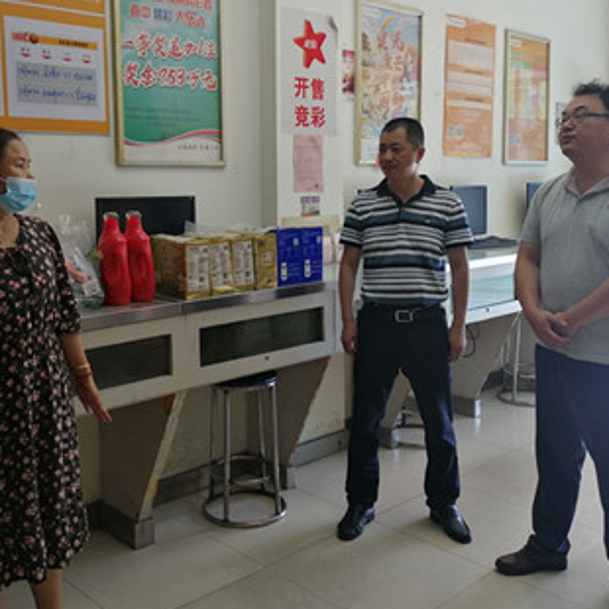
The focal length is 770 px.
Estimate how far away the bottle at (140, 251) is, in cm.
282.9
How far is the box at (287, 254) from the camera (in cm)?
323.0
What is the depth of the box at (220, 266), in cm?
301.8
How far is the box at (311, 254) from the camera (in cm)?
331.7
